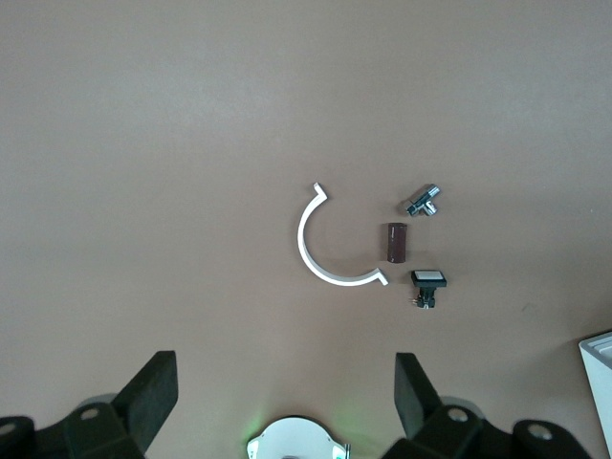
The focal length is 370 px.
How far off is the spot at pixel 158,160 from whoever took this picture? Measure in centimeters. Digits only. 59.8
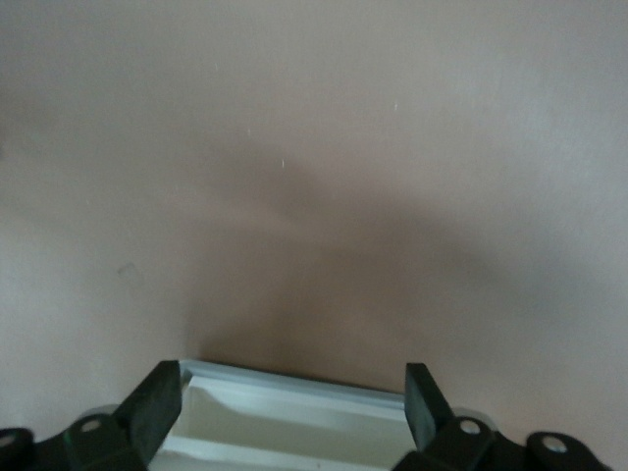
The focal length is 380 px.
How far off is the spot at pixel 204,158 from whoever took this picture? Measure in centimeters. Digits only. 30.5
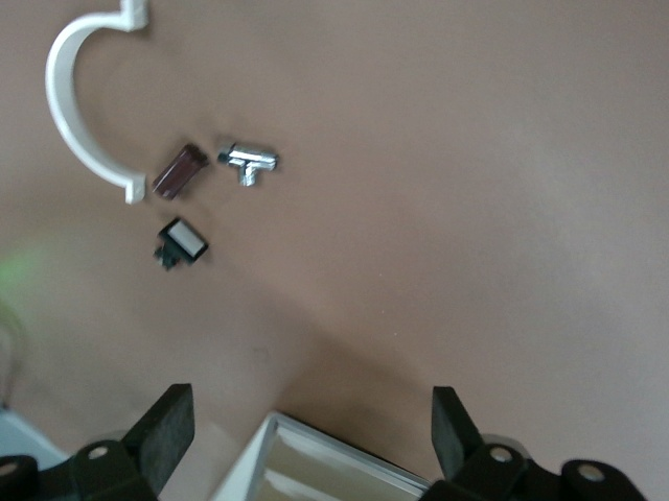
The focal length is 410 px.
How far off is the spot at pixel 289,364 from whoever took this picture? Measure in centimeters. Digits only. 55.1
